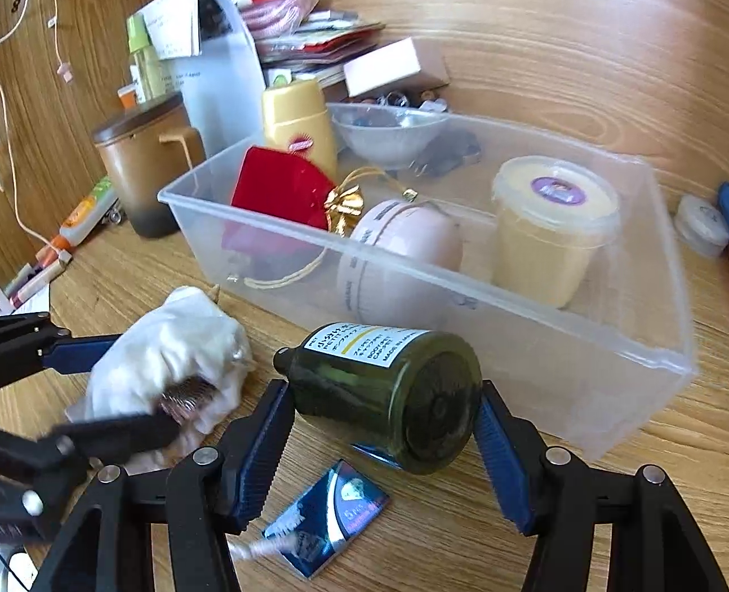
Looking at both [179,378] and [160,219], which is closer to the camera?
[179,378]

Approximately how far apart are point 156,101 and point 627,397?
1.159 feet

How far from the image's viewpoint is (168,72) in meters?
0.28

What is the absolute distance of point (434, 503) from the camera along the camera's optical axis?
11.9 centimetres

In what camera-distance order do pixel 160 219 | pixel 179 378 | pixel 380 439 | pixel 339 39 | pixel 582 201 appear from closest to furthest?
pixel 380 439
pixel 179 378
pixel 582 201
pixel 339 39
pixel 160 219

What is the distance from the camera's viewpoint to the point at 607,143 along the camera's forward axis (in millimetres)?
247

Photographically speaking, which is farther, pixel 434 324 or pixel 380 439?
pixel 434 324

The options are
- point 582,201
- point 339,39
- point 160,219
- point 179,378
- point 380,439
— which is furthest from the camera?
point 160,219

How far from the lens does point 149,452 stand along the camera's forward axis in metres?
0.11

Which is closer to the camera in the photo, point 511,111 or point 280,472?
point 280,472

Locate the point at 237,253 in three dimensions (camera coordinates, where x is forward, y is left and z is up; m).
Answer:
(0.167, 0.064, 0.021)

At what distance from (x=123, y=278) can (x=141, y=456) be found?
19.7cm

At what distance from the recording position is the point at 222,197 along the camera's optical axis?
210 mm

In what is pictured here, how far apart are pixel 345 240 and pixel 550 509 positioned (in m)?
0.10

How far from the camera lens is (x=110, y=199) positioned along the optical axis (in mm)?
308

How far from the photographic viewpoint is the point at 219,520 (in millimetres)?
61

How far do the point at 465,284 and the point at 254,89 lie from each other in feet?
0.90

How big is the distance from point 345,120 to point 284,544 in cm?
28.8

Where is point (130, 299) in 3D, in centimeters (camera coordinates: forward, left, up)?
(22.3, 17.9, -0.2)

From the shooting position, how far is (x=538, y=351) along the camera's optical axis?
0.322 ft

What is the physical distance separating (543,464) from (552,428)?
7.2 centimetres

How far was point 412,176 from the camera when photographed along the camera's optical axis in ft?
0.89

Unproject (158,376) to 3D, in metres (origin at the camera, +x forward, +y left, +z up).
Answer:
(0.111, 0.078, -0.030)
